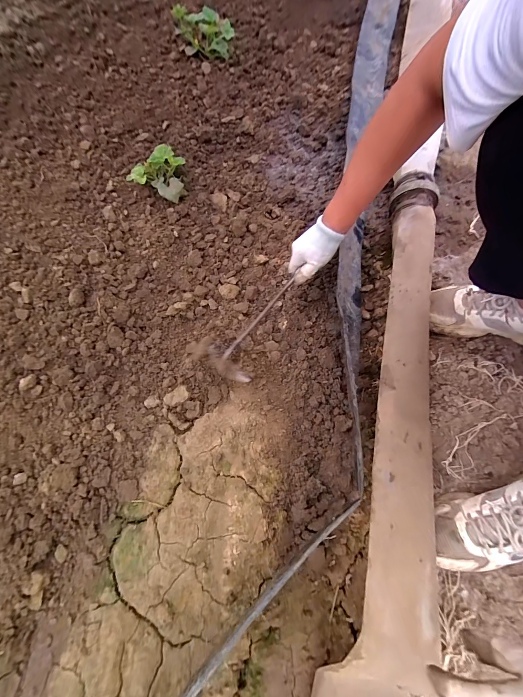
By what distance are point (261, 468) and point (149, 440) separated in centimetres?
22.5

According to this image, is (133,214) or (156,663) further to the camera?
(133,214)

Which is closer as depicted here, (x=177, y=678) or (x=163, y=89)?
(x=177, y=678)

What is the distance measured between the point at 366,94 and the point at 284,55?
35.2 cm

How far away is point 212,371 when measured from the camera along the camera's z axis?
1.930 feet

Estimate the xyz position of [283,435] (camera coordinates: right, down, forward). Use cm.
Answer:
(4.1, 16.3, 52.3)

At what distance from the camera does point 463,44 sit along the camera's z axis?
0.772 ft

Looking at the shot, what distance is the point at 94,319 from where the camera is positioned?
594 millimetres

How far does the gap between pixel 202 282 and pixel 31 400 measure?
0.43 m

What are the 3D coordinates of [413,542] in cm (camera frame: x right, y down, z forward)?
(20.6, 26.3, 38.2)

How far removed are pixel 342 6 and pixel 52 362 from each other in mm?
1543

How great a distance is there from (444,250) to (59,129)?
3.290 ft

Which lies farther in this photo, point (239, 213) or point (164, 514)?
point (239, 213)

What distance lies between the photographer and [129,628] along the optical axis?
1.529 feet

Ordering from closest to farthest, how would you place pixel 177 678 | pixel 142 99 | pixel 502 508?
pixel 502 508, pixel 177 678, pixel 142 99

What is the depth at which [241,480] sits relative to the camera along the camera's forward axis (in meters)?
0.51

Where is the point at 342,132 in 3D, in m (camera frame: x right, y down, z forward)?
(0.231, -0.616, 0.779)

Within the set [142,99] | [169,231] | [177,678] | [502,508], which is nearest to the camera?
[502,508]

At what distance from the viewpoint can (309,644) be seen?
0.44 metres

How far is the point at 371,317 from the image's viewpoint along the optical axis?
591mm

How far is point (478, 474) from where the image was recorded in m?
0.47

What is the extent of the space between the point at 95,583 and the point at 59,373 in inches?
15.19

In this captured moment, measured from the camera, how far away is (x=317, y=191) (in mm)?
713
